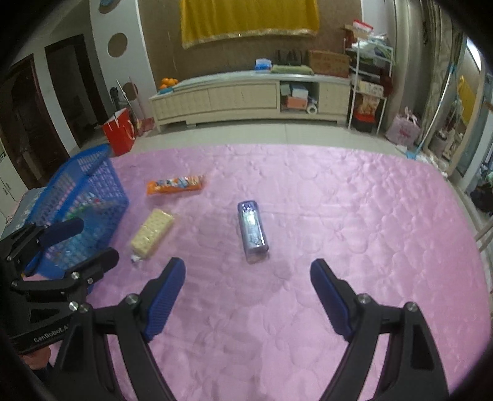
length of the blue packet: 8.8 centimetres
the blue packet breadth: 3.0 centimetres
